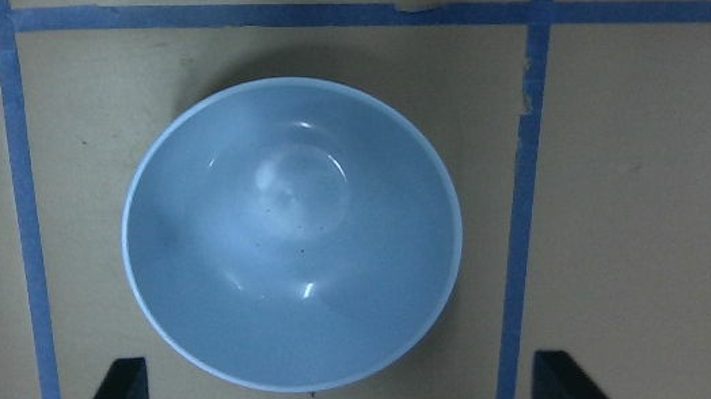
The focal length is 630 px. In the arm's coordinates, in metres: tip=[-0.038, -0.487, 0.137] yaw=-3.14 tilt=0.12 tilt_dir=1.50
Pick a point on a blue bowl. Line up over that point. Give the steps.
Blue bowl: pixel (291, 231)
Where the gripper would land: (317, 193)
Error right in the image ≈ -0.013 m
Error up in the image ≈ -0.019 m
Image right, in the arm's axes = (cos(yaw), sin(yaw)) = (cos(-3.14), sin(-3.14)) = (-1.000, -0.002)
Image up, in the arm's axes = (-sin(yaw), cos(yaw)) = (0.002, -1.000)
Move = error right × image right + error up × image up = -0.013 × (-1.000, -0.002) + (-0.019) × (0.002, -1.000) = (0.013, 0.019) m
Target = tip + move = (-0.038, -0.487) + (0.013, 0.019) = (-0.025, -0.468) m
Length of the move = √(0.013² + 0.019²) = 0.023 m
Already lined up (within 0.02 m)? 0.023 ≥ 0.02, so no
